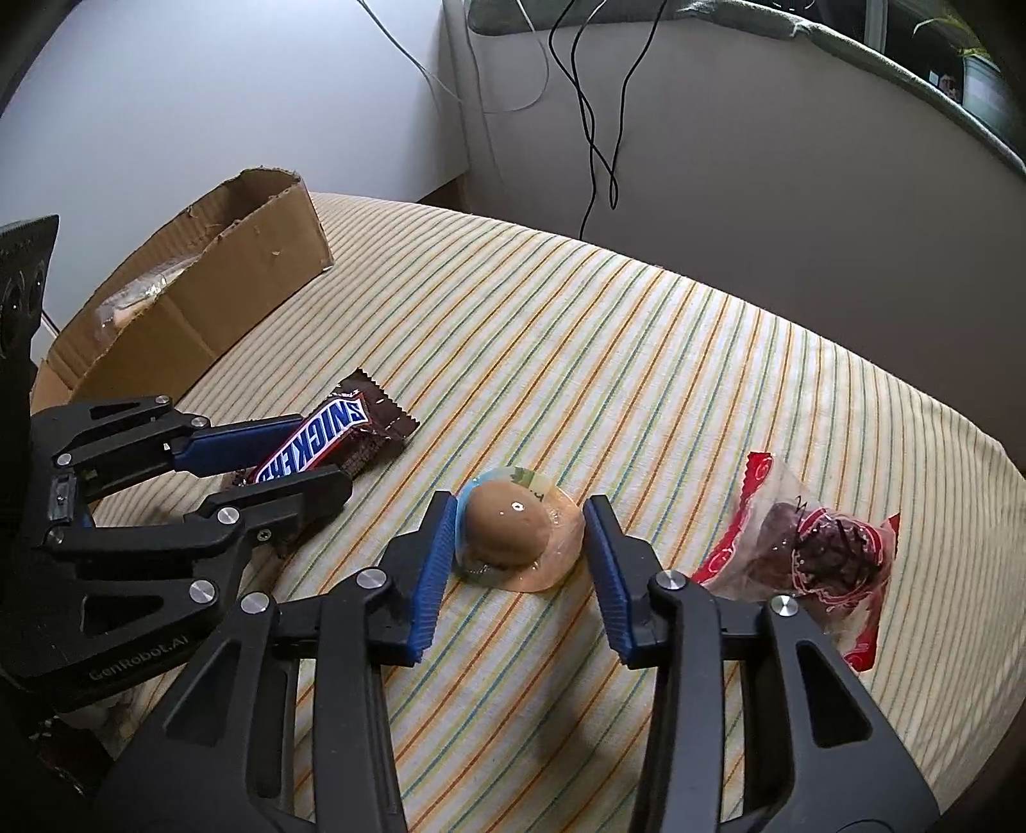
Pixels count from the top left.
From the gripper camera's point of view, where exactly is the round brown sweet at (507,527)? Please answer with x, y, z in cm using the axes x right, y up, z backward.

-0.2, -3.7, -11.4

